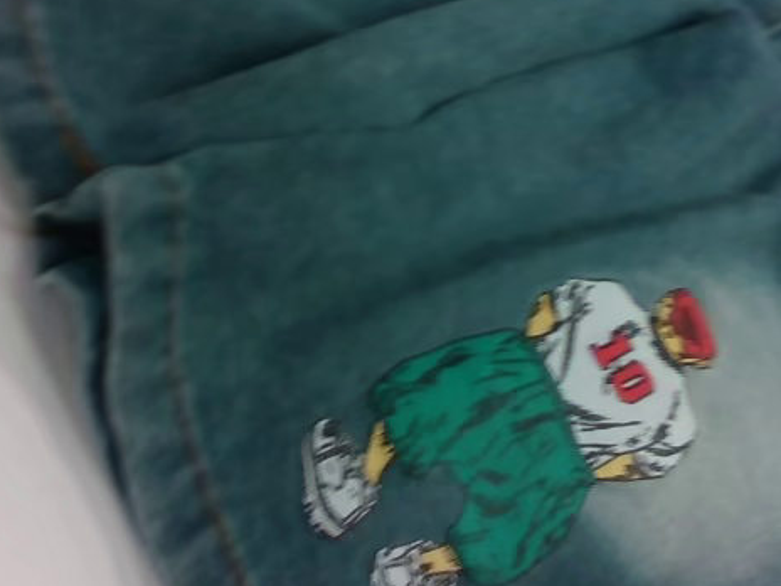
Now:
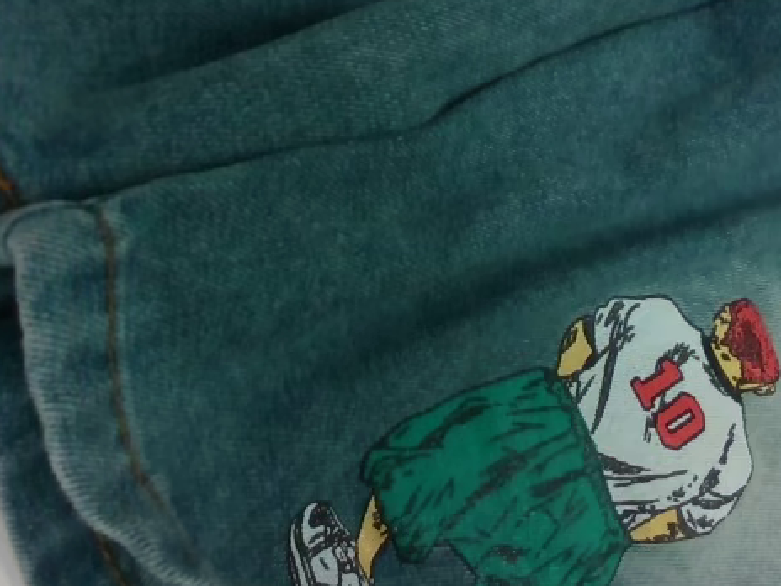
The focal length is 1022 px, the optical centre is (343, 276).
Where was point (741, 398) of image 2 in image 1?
[684, 369]
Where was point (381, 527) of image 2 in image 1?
[388, 446]
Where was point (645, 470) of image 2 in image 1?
[605, 419]
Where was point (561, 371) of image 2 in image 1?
[530, 332]
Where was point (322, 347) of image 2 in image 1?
[335, 295]
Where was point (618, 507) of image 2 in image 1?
[583, 449]
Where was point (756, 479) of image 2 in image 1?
[701, 436]
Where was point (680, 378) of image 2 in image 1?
[632, 348]
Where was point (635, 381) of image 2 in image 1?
[593, 346]
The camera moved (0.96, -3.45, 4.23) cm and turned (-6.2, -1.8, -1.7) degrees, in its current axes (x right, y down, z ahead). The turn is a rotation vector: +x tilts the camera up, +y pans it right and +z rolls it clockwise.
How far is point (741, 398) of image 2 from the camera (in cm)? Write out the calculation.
Same point in image 1: (684, 369)
Lens distortion: small
Corrected for the turn = (684, 369) rotated by (6.2, 1.8, 1.7) degrees = (717, 269)
Disparity in y = 269 - 398 = -129 px
Pixels from centre = 269 - 276 = -7 px
Depth = (focal length * move down - pixels from centre * move ahead) / disparity = (1022 * (-3.45) - (-7) * 4.23) / (-129) = (-3525.9 - (-29.61)) / (-129) = -3496.29 / (-129) = 27.1 cm
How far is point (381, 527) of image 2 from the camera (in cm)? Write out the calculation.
Same point in image 1: (388, 446)
Lens distortion: small
Corrected for the turn = (388, 446) rotated by (6.2, 1.8, 1.7) degrees = (416, 336)
Disparity in y = 336 - 527 = -191 px
Pixels from centre = 336 - 276 = 60 px
Depth = (focal length * move down - pixels from centre * move ahead) / disparity = (1022 * (-3.45) - 60 * 4.23) / (-191) = (-3525.9 - 253.8) / (-191) = -3779.7 / (-191) = 19.8 cm
